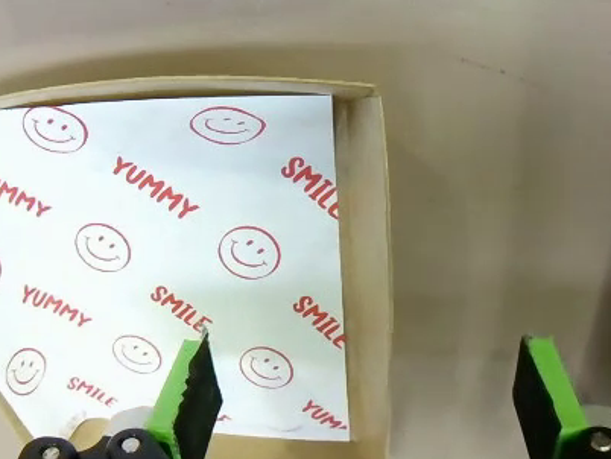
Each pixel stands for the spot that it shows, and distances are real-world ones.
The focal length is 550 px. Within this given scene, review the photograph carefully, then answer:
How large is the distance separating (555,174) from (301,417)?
11.8 cm

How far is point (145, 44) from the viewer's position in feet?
0.445

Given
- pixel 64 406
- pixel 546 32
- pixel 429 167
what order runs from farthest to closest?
pixel 64 406
pixel 429 167
pixel 546 32

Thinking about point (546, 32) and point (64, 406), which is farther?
point (64, 406)

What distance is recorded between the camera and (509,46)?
0.402ft

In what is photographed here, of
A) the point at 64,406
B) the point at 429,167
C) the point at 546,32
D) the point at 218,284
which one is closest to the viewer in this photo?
the point at 546,32

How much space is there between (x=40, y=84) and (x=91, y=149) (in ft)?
0.106

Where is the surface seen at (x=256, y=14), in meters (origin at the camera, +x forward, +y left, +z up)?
(0.128, 0.013, 0.053)

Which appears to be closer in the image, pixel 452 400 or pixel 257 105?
pixel 257 105

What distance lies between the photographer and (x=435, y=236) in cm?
14.9

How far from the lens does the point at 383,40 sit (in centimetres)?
12.7

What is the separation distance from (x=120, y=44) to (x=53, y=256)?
0.068 m

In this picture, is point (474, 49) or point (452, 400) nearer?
point (474, 49)

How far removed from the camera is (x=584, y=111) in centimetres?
12.7

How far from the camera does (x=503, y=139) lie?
0.134 m

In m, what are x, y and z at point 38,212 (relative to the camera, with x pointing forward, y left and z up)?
(0.149, 0.079, 0.004)

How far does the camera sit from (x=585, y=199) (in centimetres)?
13.7

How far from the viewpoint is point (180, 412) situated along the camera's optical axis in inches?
4.37

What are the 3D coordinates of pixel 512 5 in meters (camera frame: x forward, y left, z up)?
(0.118, -0.049, 0.054)

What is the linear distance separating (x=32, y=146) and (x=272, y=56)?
0.067 m

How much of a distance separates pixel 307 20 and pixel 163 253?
0.079 m

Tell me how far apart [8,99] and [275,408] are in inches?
5.18

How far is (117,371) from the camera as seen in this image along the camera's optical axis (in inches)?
7.46
